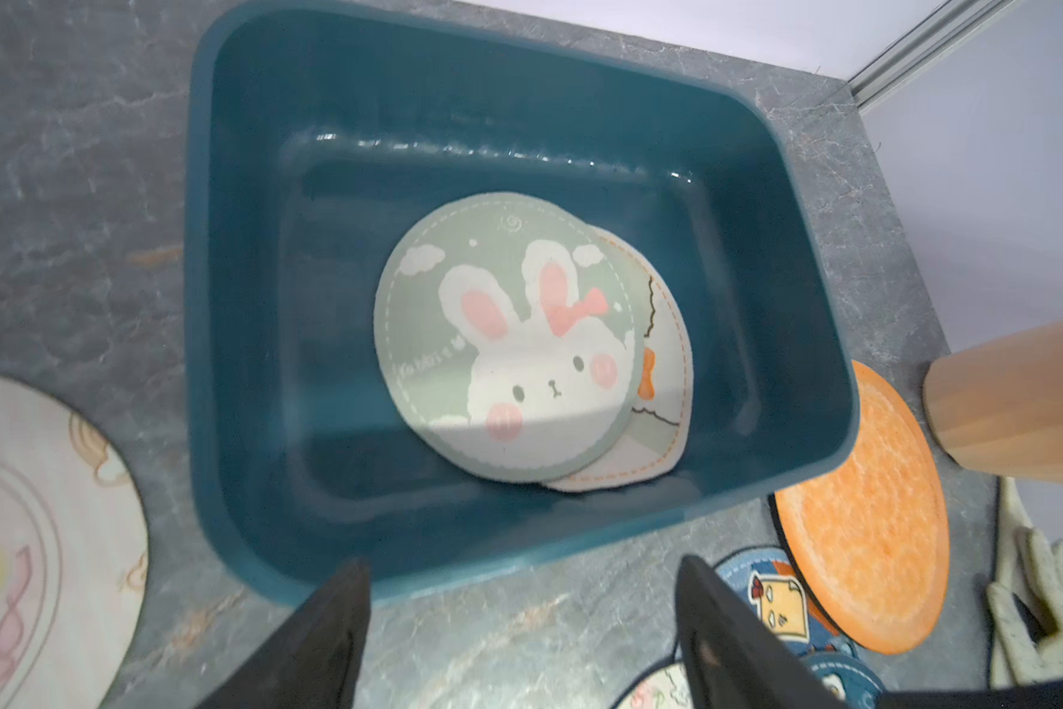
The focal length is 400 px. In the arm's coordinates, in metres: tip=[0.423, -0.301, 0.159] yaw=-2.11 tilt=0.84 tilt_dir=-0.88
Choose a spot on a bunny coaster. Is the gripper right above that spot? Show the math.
Bunny coaster: pixel (514, 312)
Where the gripper would land: (422, 531)
Error right in the picture: about 0.049 m
Error up in the picture: about 0.121 m
Picture right, in the arm's axes = (cos(yaw), sin(yaw)) = (cos(-2.11), sin(-2.11)) = (-0.513, -0.858)
Picture up, in the arm's axes = (-sin(yaw), cos(yaw)) = (0.858, -0.513)
Move = error right * picture right + error up * picture up = 0.049 * (-0.513, -0.858) + 0.121 * (0.858, -0.513) = (0.079, -0.104) m
Target = tip + move = (0.423, -0.301) + (0.079, -0.104) = (0.502, -0.405) m
Length of the move = sqrt(0.079^2 + (-0.104)^2) = 0.131 m
Lined up (within 0.02 m)? 0.131 >= 0.02, so no
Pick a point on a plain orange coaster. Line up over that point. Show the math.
Plain orange coaster: pixel (864, 517)
Where the gripper would land: (422, 531)
Error right in the picture: about 0.349 m
Error up in the picture: about -0.001 m
Picture right, in the arm's axes = (cos(yaw), sin(yaw)) = (cos(-2.11), sin(-2.11)) = (-0.513, -0.858)
Picture up, in the arm's axes = (-sin(yaw), cos(yaw)) = (0.858, -0.513)
Move = error right * picture right + error up * picture up = 0.349 * (-0.513, -0.858) + (-0.001) * (0.858, -0.513) = (-0.180, -0.299) m
Target = tip + move = (0.423, -0.301) + (-0.180, -0.299) = (0.243, -0.600) m
Length of the move = sqrt((-0.180)^2 + (-0.299)^2) = 0.349 m
Lined up to begin with (within 0.02 m)? 0.349 >= 0.02, so no
